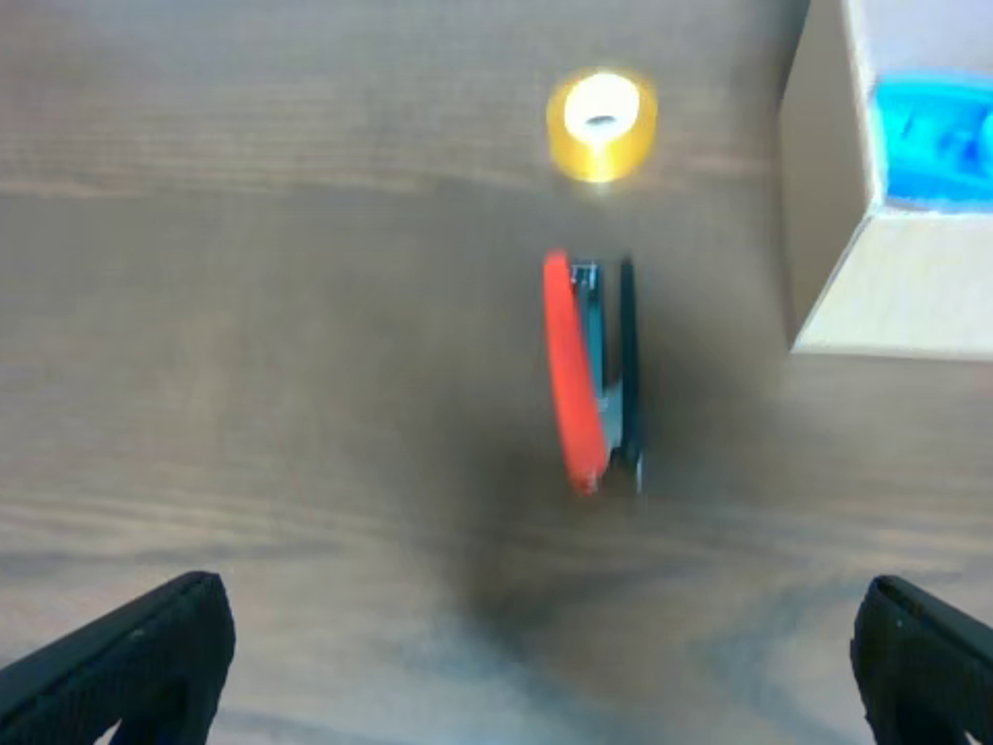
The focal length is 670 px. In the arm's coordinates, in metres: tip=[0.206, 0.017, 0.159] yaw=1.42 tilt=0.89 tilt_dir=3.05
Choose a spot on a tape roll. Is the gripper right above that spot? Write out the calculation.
Tape roll: at (603, 104)
Going straight down, the gripper lands at: (566, 657)
Gap right in the image ~ 0.022 m
Gap up in the image ~ 0.250 m
Image right, in the arm's axes = (cos(yaw), sin(yaw)) = (cos(1.42), sin(1.42)) = (0.150, 0.989)
Image up, in the arm's axes = (-sin(yaw), cos(yaw)) = (-0.989, 0.150)
Move = gap right * image right + gap up * image up = 0.022 * (0.150, 0.989) + 0.250 * (-0.989, 0.150) = (-0.244, 0.059) m
Target = tip + move = (0.206, 0.017) + (-0.244, 0.059) = (-0.038, 0.076) m
Length of the move = sqrt((-0.244)**2 + 0.059**2) = 0.251 m
Lined up (within 0.02 m)? 0.251 >= 0.02, so no
